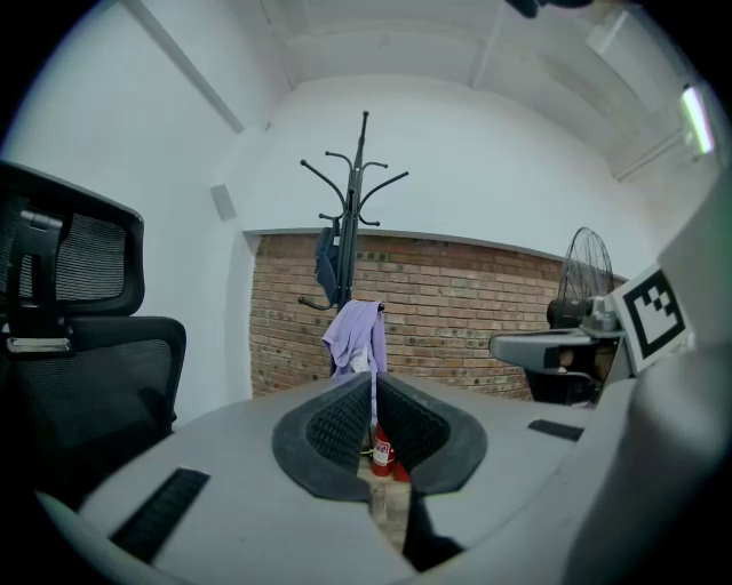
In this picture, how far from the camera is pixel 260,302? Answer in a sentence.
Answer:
From the look of it, pixel 260,302 is 1.04 m from the camera.
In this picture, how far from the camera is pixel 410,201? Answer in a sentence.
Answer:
From the look of it, pixel 410,201 is 0.84 m from the camera.
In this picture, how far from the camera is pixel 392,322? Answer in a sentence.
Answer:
From the look of it, pixel 392,322 is 0.95 m from the camera.
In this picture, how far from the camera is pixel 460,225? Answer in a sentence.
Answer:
From the look of it, pixel 460,225 is 0.81 m from the camera.
